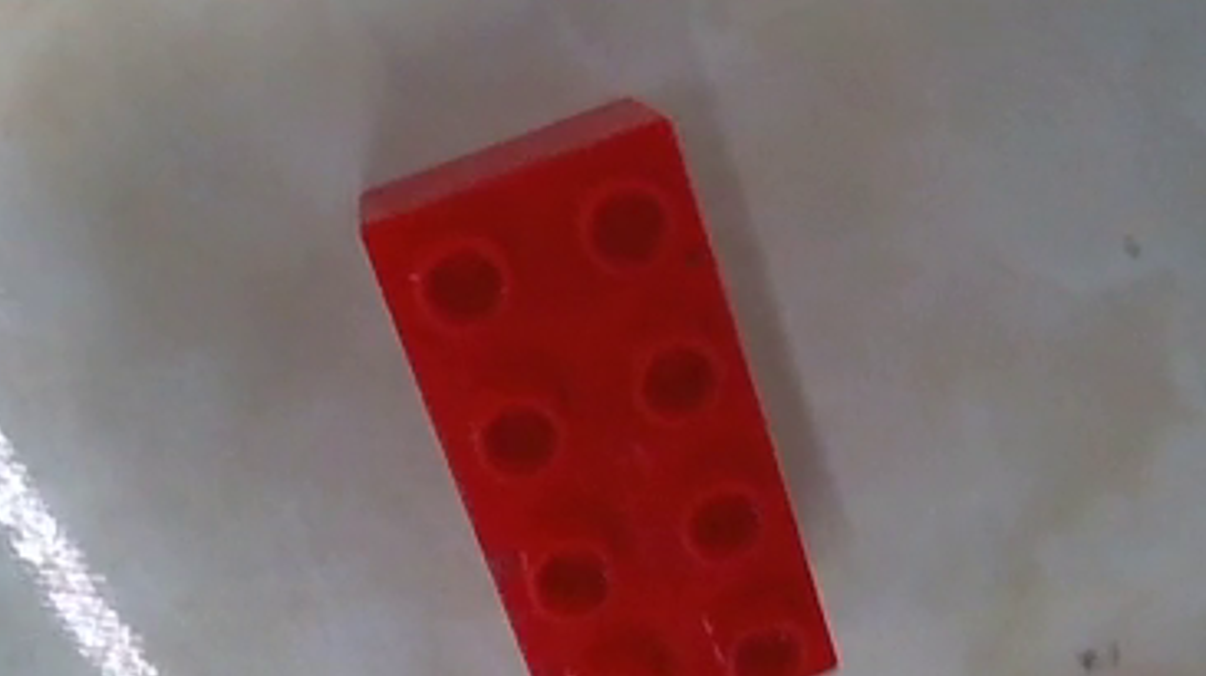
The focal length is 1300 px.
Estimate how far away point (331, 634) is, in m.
0.152
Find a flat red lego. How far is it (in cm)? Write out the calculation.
Position in the image: (594, 427)
Edges: (457, 485), (748, 379)
Span in the image = √((748 - 457)² + (485 - 379)²) = 310 px
True span ≈ 3.1 cm
Depth = focal length × true span / span in the image = 1300 × 3.1 / 310 = 13.0 cm
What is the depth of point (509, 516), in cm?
13.2
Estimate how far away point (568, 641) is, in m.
0.136
